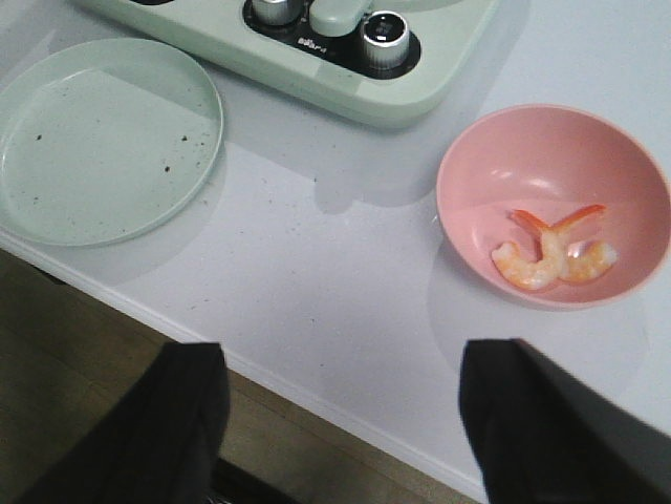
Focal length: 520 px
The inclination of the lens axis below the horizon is 67°.
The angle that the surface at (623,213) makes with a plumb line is 32°.
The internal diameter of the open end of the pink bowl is 126 millimeters.
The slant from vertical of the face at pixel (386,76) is 78°.
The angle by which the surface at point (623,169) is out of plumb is 23°.
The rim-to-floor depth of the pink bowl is 51 millimeters.
